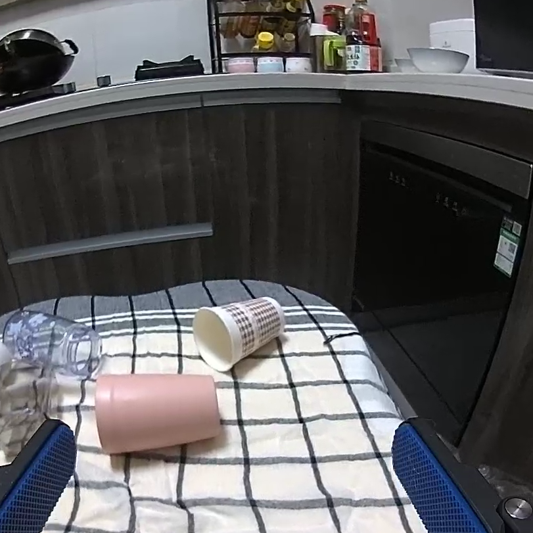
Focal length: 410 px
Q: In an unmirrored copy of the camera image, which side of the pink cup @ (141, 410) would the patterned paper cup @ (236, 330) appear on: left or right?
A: Right
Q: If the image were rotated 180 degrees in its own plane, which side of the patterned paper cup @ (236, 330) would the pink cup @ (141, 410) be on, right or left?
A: Right
